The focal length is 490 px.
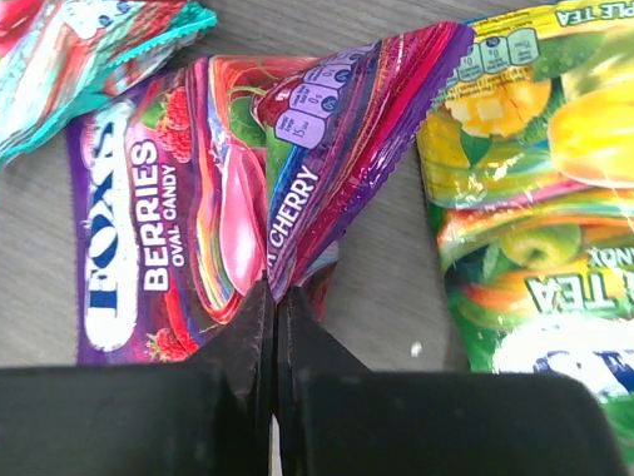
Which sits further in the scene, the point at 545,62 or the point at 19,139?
the point at 19,139

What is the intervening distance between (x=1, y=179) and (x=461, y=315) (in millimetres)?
210

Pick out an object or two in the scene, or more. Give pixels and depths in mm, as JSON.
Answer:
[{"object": "yellow-green bag", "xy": [563, 188], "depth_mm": 159}, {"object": "purple bag", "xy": [174, 252], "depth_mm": 166}, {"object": "teal bag", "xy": [50, 13], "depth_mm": 164}]

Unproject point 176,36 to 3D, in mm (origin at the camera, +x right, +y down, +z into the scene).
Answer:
(-49, -70, 167)

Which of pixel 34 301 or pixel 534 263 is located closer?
pixel 534 263

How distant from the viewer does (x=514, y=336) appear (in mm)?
165

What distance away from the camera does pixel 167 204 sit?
16.7 cm

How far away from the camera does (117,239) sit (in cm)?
17.6

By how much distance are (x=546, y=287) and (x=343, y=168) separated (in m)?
0.08

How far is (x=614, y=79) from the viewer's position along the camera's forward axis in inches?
6.03

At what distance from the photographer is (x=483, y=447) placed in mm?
32

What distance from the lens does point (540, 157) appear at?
0.16m

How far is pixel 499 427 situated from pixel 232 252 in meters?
0.12

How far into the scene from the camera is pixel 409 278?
0.633 ft

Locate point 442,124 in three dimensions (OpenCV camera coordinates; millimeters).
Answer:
(43, -39, 171)

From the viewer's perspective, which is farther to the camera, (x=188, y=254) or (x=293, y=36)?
(x=293, y=36)

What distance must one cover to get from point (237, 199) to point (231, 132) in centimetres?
2.1

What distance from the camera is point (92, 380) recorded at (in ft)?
0.11
